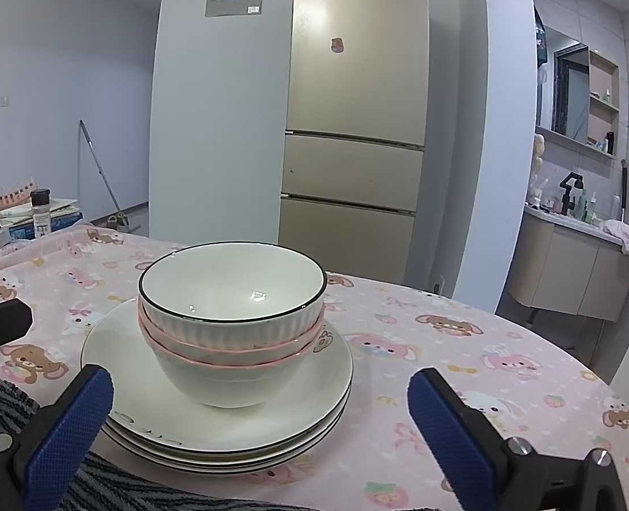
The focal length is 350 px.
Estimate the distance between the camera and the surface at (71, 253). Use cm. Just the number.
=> 47.7
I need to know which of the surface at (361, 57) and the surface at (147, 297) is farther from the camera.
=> surface at (361, 57)
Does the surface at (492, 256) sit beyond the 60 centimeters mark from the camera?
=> Yes
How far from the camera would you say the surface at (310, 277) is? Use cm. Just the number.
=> 23.1
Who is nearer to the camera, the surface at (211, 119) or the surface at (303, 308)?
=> surface at (303, 308)
